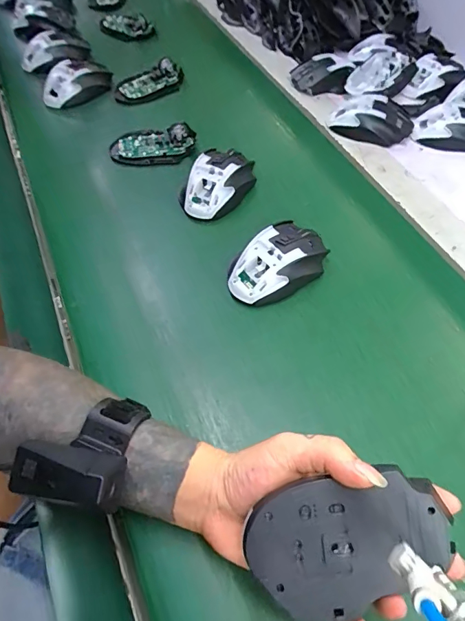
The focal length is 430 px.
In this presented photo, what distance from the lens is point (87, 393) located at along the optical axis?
321mm

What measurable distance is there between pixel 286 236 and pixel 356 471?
0.887 ft

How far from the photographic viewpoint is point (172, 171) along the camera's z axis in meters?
0.59

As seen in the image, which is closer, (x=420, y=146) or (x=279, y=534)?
(x=279, y=534)

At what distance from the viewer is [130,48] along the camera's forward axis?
0.82m

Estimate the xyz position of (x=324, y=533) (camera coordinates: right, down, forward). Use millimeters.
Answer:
(52, 126, 241)

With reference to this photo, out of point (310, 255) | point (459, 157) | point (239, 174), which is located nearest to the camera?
point (310, 255)

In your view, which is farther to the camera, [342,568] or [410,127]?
[410,127]

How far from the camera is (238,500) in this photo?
0.26 metres

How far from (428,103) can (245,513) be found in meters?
0.63

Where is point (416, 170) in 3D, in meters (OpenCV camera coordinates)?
(0.240, -0.182, 0.554)

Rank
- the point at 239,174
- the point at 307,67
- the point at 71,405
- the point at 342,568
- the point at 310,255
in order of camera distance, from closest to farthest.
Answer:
the point at 342,568 → the point at 71,405 → the point at 310,255 → the point at 239,174 → the point at 307,67

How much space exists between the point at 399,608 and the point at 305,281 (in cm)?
28.8

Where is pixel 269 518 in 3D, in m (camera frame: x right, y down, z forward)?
(0.021, 0.119, 0.244)

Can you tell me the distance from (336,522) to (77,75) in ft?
2.18

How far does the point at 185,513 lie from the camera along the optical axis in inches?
11.18

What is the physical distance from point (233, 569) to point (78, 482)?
14.2 centimetres

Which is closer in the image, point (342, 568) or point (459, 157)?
point (342, 568)

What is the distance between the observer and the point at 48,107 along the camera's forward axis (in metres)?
0.65

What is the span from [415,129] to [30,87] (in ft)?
1.96

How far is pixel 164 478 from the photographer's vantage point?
0.29 meters

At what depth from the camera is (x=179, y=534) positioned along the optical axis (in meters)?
0.31

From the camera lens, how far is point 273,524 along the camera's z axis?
24.3cm
